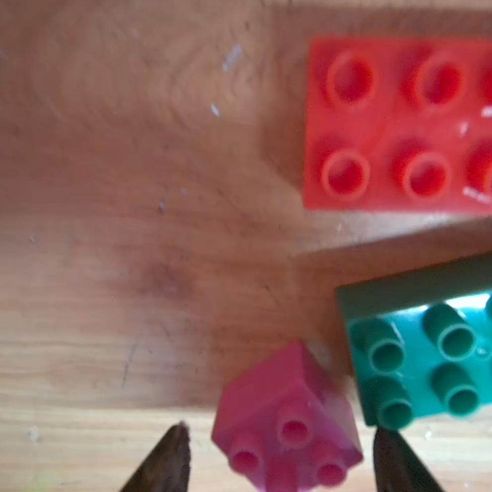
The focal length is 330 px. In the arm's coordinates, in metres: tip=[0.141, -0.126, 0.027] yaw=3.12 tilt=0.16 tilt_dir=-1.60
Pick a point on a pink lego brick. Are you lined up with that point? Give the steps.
Pink lego brick: pixel (284, 434)
Spot straight below the gripper: (275, 440)
Gap right in the picture ~ 0.003 m
Gap up in the picture ~ 0.011 m
Picture right, in the arm's axes = (cos(yaw), sin(yaw)) = (cos(3.12), sin(3.12)) = (-1.000, 0.022)
Picture up, in the arm's axes = (-sin(yaw), cos(yaw)) = (-0.022, -1.000)
Move = gap right * picture right + gap up * picture up = 0.003 * (-1.000, 0.022) + 0.011 * (-0.022, -1.000) = (-0.003, -0.011) m
Target = tip + move = (0.141, -0.126) + (-0.003, -0.011) = (0.138, -0.137) m
Length of the move = sqrt((-0.003)**2 + (-0.011)**2) = 0.011 m
Lined up (within 0.02 m)? 0.011 < 0.02, so yes
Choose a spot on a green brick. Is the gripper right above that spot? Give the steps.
Green brick: pixel (469, 333)
Spot straight below the gripper: (275, 440)
Gap right in the picture ~ 0.046 m
Gap up in the picture ~ 0.036 m
Picture right, in the arm's axes = (cos(yaw), sin(yaw)) = (cos(3.12), sin(3.12)) = (-1.000, 0.022)
Picture up, in the arm's axes = (-sin(yaw), cos(yaw)) = (-0.022, -1.000)
Move = gap right * picture right + gap up * picture up = 0.046 * (-1.000, 0.022) + 0.036 * (-0.022, -1.000) = (-0.047, -0.035) m
Target = tip + move = (0.141, -0.126) + (-0.047, -0.035) = (0.094, -0.161) m
Length of the move = sqrt((-0.047)**2 + (-0.035)**2) = 0.059 m
Lined up (within 0.02 m)? 0.059 >= 0.02, so no
